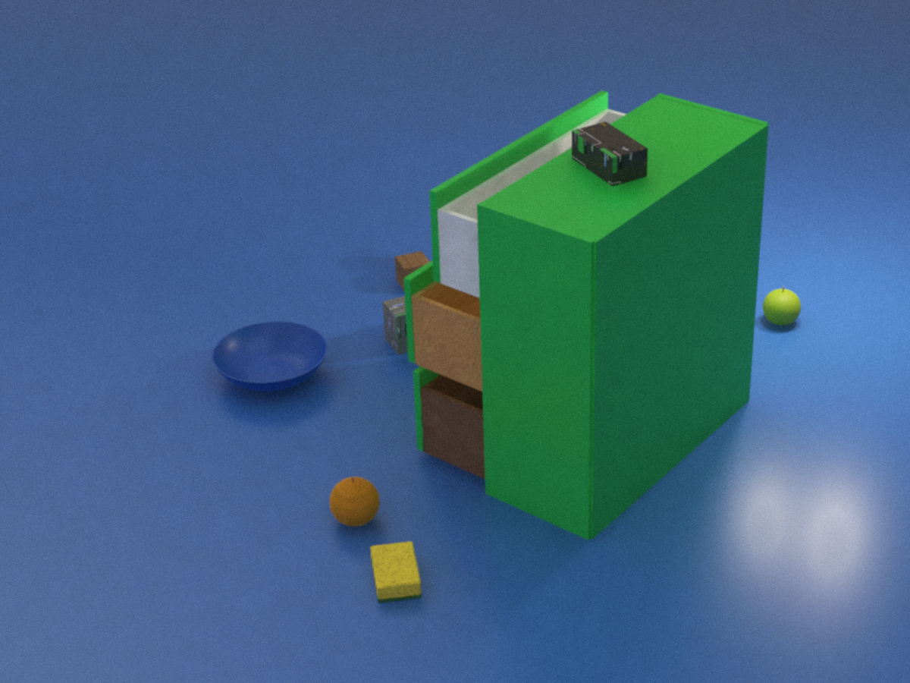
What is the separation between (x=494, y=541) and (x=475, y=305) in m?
0.38

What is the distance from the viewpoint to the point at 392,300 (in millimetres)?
2868

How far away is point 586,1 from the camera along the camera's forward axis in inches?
168.34

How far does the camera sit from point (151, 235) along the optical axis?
326.7 centimetres

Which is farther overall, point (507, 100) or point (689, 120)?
point (507, 100)

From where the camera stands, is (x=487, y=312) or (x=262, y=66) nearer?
(x=487, y=312)

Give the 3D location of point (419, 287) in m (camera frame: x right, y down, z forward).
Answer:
(-0.052, -0.079, 2.471)

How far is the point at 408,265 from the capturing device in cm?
302.4

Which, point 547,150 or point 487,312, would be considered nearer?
point 487,312

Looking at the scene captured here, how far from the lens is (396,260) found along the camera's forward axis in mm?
3053

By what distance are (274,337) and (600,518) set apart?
74.0 centimetres

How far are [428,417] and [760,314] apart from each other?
0.71m

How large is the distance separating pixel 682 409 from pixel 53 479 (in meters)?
0.97

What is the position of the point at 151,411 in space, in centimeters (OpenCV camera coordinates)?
(-49.6, 11.5, 274.2)

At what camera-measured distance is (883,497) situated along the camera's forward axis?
8.145 ft

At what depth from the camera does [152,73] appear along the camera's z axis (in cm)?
396.2

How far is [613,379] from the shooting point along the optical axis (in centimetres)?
232.2

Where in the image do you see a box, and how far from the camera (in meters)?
(609, 153), 2.287 meters
